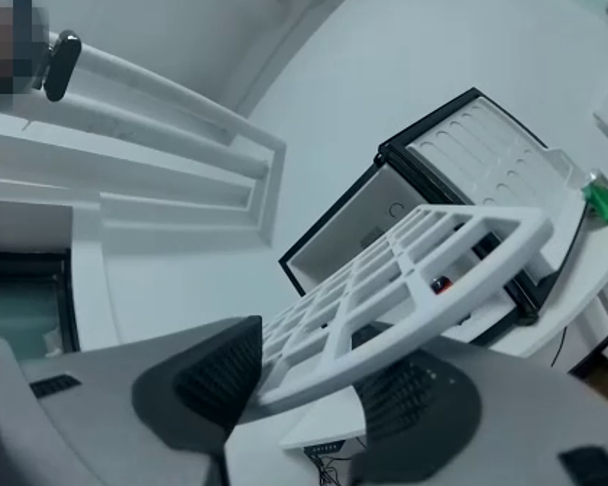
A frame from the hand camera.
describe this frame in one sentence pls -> A gripper with dark ridged finger pads holds a white grid in front of an open mini fridge with a black exterior, in a room with pale walls.
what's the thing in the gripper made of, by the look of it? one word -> Plastic
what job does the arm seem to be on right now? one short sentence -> It seems to be putting a rack into a small fridge or taking it out.
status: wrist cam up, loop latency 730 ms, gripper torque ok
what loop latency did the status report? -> 730 ms
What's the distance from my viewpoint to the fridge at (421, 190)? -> 0.405 m.
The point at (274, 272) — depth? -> 1.275 m.
